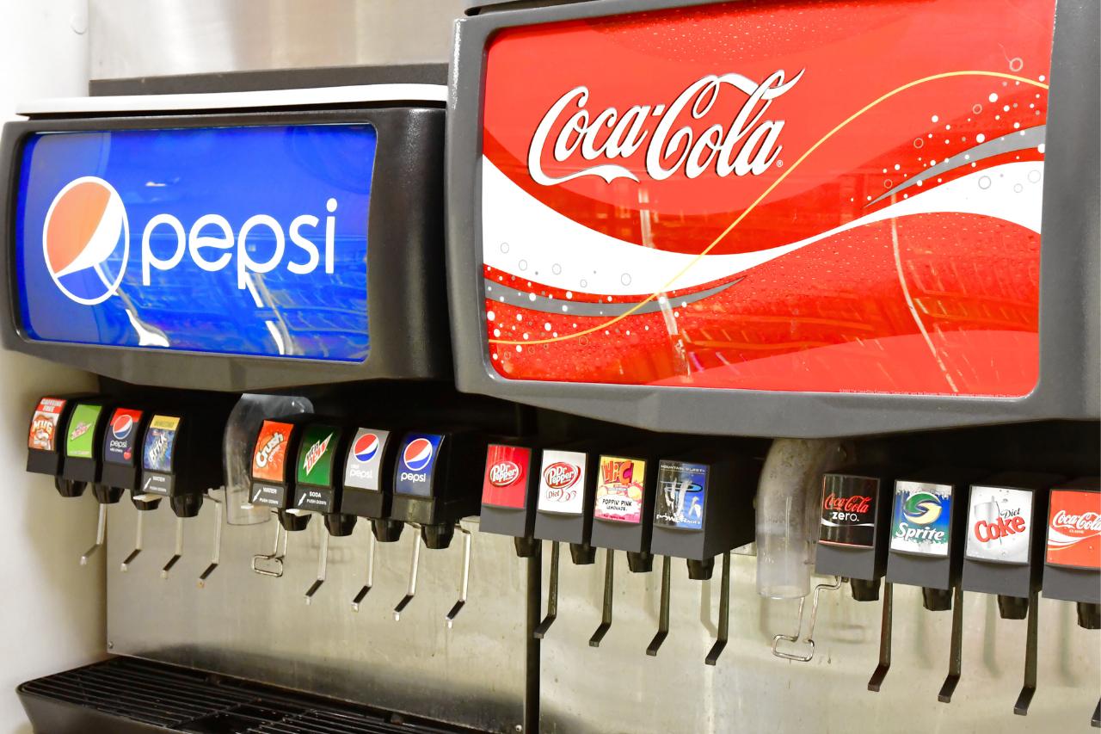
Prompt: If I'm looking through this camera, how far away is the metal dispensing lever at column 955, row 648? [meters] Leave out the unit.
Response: 1.97

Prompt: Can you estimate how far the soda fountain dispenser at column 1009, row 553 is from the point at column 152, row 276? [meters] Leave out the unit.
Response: 1.05

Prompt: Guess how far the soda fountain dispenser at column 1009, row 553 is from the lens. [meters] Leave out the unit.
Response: 1.75

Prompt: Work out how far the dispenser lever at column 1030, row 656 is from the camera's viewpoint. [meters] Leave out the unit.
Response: 1.92

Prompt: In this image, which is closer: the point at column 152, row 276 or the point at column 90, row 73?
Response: point at column 152, row 276

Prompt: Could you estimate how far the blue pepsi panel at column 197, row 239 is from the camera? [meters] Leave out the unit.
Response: 2.13

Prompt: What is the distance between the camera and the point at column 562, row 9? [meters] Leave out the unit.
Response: 1.86

